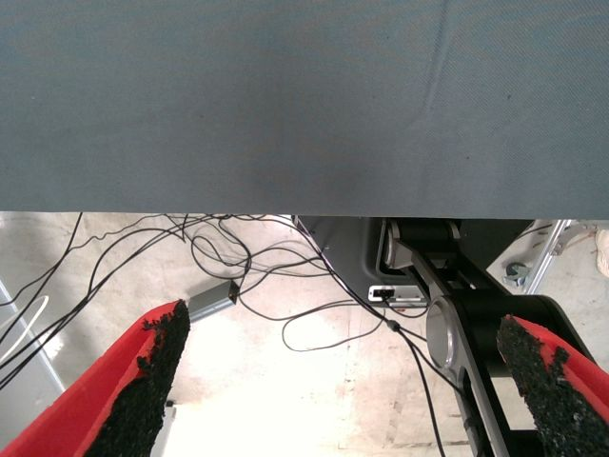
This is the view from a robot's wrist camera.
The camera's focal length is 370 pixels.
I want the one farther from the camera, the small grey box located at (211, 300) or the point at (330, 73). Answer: the small grey box located at (211, 300)
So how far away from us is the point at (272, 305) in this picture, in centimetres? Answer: 149.9 centimetres
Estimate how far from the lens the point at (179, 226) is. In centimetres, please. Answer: 126.2 centimetres
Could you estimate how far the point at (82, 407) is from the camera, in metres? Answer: 0.063 metres
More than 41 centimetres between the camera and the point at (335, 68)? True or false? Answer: false
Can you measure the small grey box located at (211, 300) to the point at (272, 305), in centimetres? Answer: 24.8 centimetres
